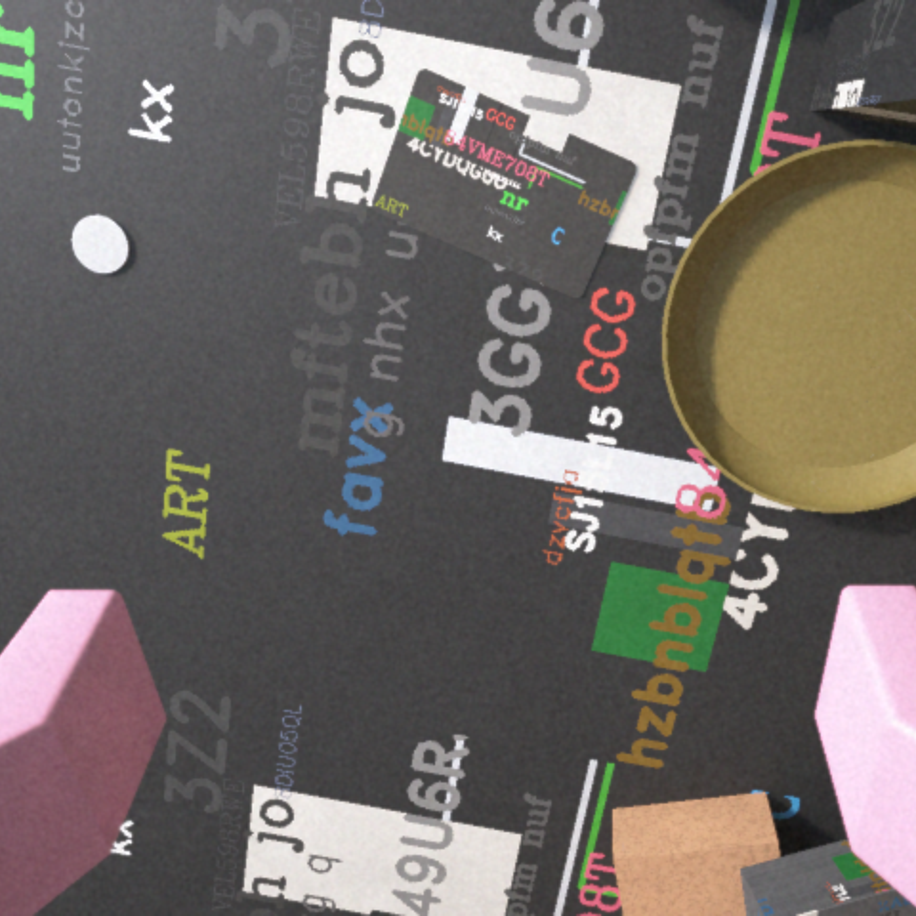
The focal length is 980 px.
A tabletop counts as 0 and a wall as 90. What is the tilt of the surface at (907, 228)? About 0°
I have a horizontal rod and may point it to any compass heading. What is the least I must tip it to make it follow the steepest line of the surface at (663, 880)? About 0°
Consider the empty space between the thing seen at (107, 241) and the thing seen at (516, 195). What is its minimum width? About 96 mm
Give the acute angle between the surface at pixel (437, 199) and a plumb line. About 90°
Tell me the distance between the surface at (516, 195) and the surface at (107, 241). About 157 mm
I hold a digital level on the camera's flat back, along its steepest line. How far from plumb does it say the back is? About 70°
